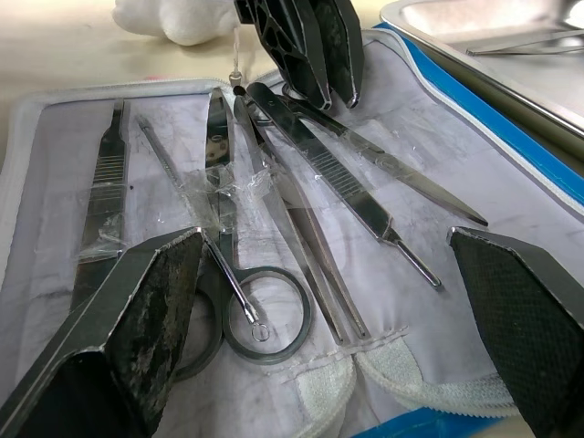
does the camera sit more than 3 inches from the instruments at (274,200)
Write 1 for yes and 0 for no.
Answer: 1
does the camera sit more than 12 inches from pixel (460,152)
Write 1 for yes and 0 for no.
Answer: 0
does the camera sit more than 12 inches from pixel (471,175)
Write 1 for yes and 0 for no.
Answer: 0
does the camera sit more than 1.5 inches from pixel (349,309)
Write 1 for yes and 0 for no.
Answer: 1
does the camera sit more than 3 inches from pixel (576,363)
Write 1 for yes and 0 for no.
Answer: 0
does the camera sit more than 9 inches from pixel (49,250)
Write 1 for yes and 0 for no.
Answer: 0
